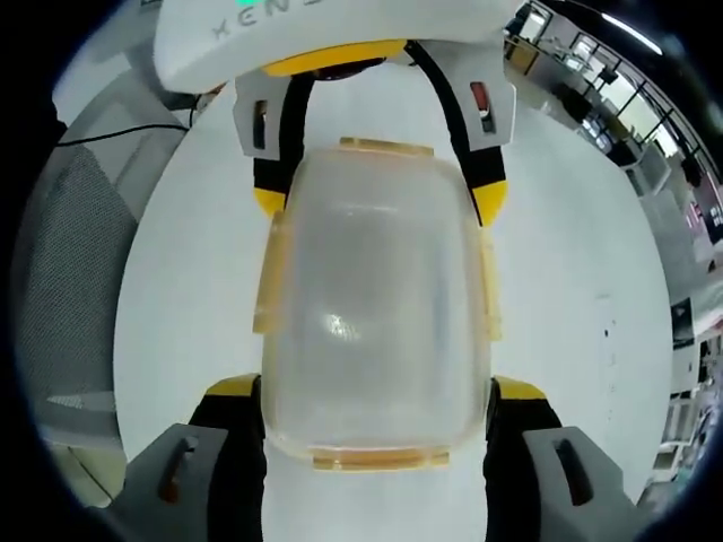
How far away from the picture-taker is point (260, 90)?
0.07 metres

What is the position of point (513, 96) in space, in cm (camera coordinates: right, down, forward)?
(5.6, -7.0, 6.1)

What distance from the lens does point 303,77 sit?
70 mm

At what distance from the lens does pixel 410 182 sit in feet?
0.64

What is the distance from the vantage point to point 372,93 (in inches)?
10.86

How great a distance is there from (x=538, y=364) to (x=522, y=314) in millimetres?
53

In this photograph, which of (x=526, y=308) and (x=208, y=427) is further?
(x=526, y=308)

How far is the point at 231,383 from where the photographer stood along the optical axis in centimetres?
10.6

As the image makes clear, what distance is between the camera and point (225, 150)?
8.52 inches

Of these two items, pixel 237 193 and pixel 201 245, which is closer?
pixel 201 245

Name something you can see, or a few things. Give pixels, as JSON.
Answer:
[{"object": "side latches", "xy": [269, 277]}, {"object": "container", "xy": [373, 305]}]

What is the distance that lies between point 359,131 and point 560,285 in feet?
0.95

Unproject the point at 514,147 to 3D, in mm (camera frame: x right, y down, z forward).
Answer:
(217, -193, 276)

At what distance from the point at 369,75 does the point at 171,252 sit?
391 mm

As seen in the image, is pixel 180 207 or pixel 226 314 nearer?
pixel 226 314

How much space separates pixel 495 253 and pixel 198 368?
0.924ft

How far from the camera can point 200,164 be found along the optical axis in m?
0.21

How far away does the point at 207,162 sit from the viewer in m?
0.21
